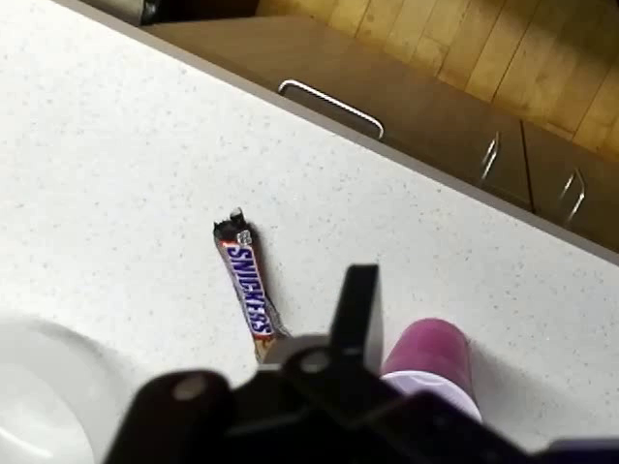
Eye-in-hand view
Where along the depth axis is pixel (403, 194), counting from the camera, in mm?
536
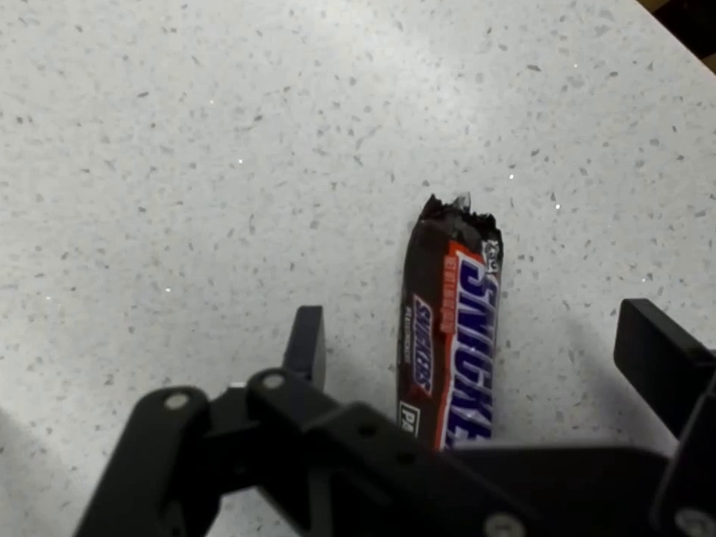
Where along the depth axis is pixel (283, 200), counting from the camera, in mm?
190
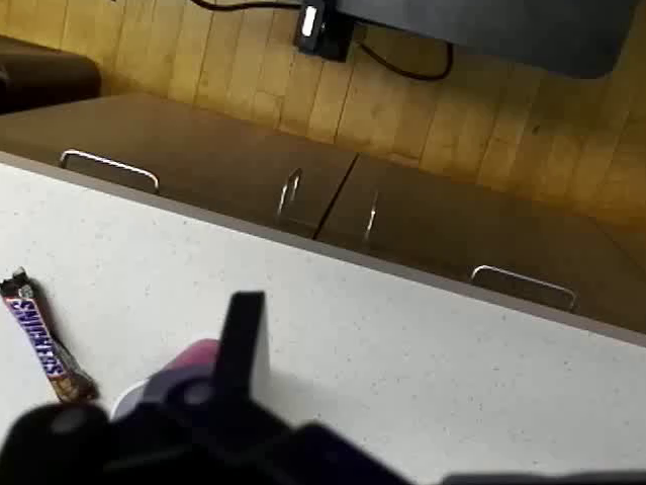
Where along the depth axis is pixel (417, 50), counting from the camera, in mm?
1485
